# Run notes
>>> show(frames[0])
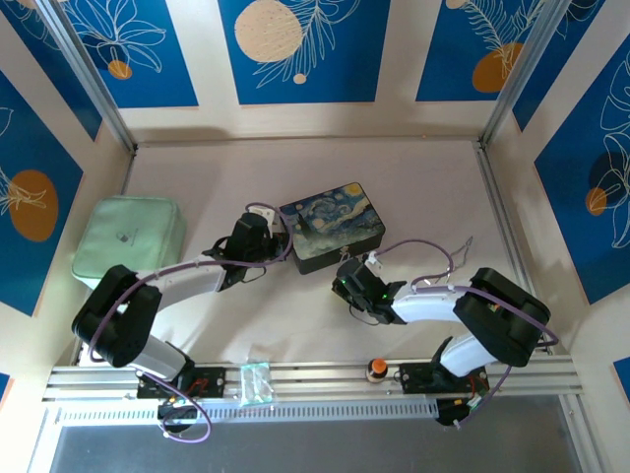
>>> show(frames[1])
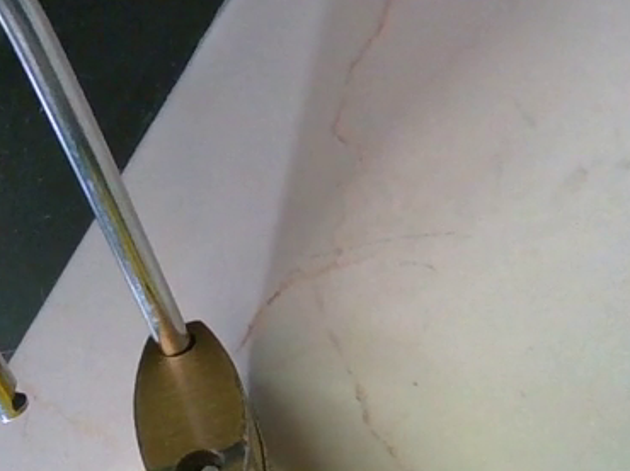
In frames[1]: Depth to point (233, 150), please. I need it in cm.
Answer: 10.0
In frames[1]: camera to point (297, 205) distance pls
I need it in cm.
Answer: 9.4
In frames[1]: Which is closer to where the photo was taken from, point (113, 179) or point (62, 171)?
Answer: point (113, 179)
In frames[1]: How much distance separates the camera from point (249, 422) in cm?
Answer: 7.6
